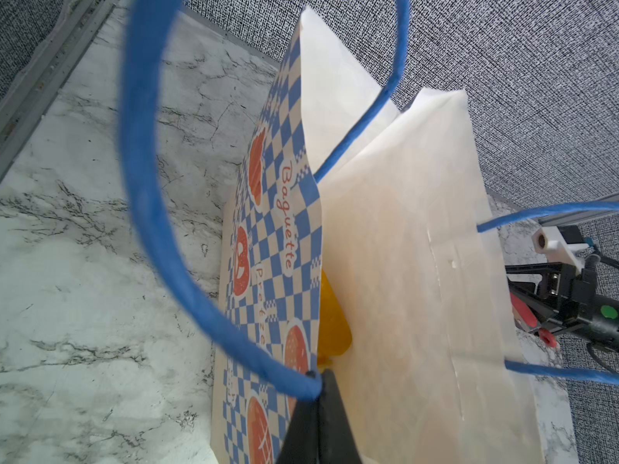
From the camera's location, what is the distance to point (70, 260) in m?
0.274

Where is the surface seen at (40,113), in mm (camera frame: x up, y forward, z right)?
(124, 297, -302)

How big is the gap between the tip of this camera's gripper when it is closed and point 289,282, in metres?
0.038

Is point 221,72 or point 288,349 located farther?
point 221,72

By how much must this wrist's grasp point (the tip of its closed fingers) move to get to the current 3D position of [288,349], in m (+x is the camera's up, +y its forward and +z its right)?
(0.006, 0.015, -0.009)

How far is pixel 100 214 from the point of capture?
0.296 meters

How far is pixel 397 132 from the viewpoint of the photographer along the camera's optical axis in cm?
19.3

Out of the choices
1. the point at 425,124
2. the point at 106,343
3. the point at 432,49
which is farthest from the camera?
the point at 432,49

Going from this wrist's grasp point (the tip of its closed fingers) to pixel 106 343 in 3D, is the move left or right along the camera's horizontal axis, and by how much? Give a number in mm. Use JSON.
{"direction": "left", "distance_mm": 211}

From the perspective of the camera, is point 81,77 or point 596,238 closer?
point 81,77

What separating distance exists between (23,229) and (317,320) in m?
0.339

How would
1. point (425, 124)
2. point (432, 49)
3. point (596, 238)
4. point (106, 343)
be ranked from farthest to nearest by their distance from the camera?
point (596, 238), point (432, 49), point (106, 343), point (425, 124)

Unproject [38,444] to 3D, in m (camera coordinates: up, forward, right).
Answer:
(-0.178, 0.232, -0.243)

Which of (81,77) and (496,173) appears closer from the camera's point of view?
(81,77)

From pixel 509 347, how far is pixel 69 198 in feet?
1.334

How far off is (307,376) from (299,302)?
0.090ft

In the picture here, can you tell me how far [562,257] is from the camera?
31.5 cm

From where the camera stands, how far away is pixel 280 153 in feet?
0.421

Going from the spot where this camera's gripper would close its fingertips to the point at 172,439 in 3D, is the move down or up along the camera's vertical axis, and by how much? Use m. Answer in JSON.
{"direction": "down", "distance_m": 0.154}

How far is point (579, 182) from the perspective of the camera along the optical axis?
64.8 centimetres

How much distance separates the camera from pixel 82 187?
295 mm

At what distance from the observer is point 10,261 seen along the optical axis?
254 mm

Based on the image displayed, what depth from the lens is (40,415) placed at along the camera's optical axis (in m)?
0.237

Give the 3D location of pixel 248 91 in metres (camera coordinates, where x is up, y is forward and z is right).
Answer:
(0.217, 0.433, -0.100)

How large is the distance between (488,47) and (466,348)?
1.655 feet

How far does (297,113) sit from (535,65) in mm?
562

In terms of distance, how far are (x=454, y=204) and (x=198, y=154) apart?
1.079 ft
